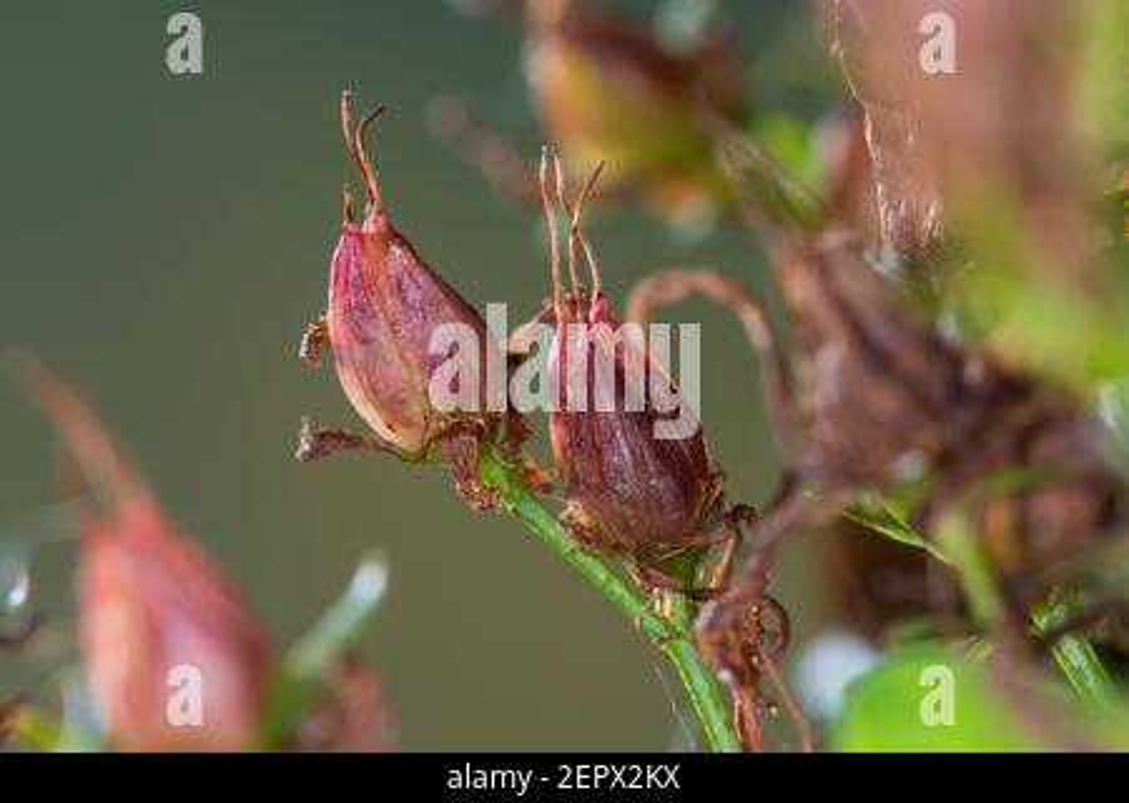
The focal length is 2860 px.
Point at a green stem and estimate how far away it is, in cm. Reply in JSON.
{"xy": [623, 603], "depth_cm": 7.4}
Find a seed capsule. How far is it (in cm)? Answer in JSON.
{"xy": [618, 437], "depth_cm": 7.2}
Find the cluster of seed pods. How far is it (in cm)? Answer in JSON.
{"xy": [585, 440], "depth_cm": 7.2}
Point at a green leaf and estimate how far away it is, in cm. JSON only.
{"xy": [324, 648], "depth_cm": 7.5}
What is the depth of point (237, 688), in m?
0.074
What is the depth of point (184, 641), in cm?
7.5
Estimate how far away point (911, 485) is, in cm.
6.4
